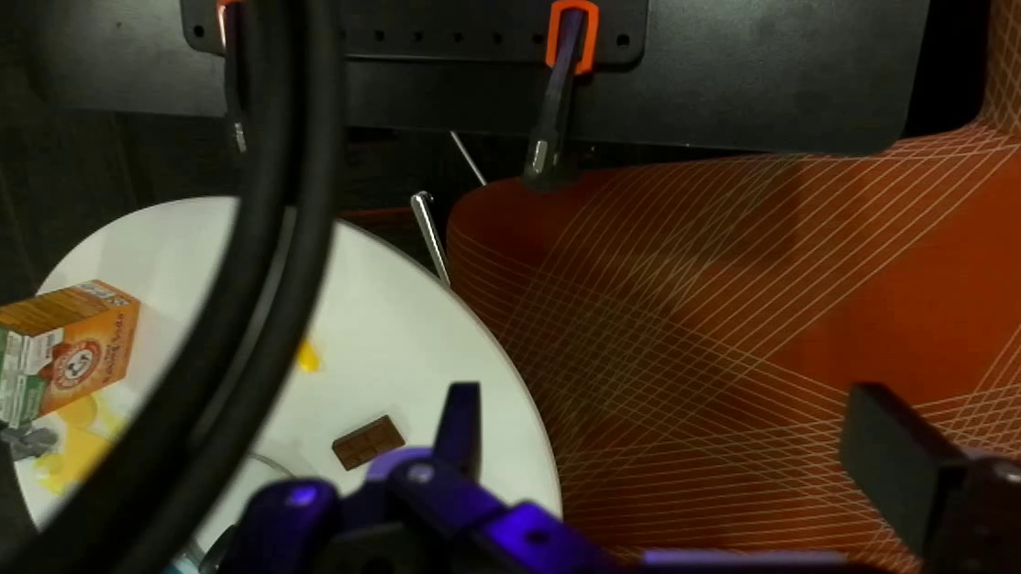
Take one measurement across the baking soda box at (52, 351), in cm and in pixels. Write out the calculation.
True span ≈ 9.7 cm
Opposite edges: (36, 297), (67, 402)
Span in pixels = √((67 − 36)² + (402 − 297)²) = 109 px
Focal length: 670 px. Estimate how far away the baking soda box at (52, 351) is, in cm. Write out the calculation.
Distance from the camera = focal length × true span ÷ span in pixels = 670 × 9.7 ÷ 109 = 59.6 cm
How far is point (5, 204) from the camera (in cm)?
149.2
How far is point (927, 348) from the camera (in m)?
0.804
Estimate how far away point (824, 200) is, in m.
0.786
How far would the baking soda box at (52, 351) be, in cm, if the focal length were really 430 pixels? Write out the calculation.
Distance from the camera = focal length × true span ÷ span in pixels = 430 × 9.7 ÷ 109 = 38.3 cm
